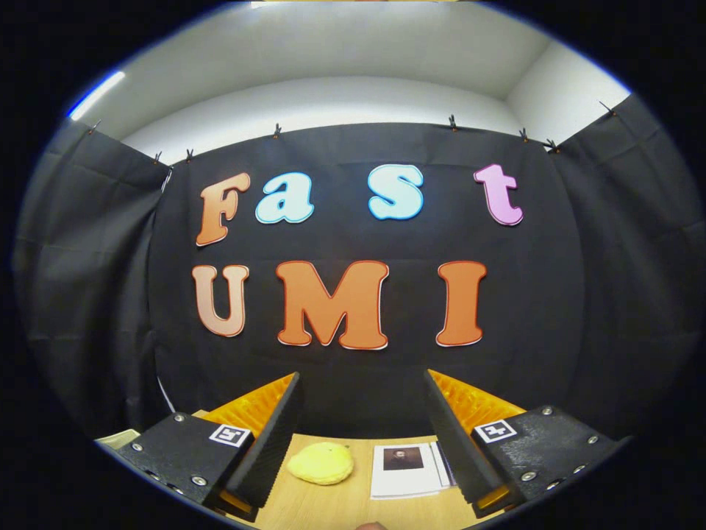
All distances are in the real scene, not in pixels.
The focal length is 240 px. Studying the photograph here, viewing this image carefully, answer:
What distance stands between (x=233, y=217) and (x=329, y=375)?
77.6 cm

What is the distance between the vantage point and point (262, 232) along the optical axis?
0.838 m

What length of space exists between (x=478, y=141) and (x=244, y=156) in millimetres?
998

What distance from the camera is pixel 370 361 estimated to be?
2.370 ft

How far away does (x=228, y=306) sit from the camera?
2.763 feet

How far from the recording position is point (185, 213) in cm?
93.8

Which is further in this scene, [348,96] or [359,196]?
[348,96]

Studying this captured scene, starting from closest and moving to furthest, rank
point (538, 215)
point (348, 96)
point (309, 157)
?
1. point (538, 215)
2. point (309, 157)
3. point (348, 96)

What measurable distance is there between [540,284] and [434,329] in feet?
1.398

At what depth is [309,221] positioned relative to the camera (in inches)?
31.69

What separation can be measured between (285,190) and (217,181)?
0.400 m

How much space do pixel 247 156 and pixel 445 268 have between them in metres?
0.974

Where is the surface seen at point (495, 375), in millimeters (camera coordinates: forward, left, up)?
(641, -487, -429)

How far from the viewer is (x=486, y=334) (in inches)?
26.24

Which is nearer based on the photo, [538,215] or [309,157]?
[538,215]

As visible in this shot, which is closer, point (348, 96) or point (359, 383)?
point (359, 383)

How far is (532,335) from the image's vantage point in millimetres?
633

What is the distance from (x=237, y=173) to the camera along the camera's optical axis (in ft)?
2.966

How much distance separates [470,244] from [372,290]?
358mm

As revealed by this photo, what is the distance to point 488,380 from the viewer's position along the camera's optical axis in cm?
64.2

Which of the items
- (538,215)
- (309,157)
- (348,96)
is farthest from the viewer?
(348,96)

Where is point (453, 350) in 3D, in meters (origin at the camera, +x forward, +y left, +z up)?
(0.681, -0.321, -0.313)

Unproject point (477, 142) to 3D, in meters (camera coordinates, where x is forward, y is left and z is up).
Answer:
(0.748, -0.485, 0.567)
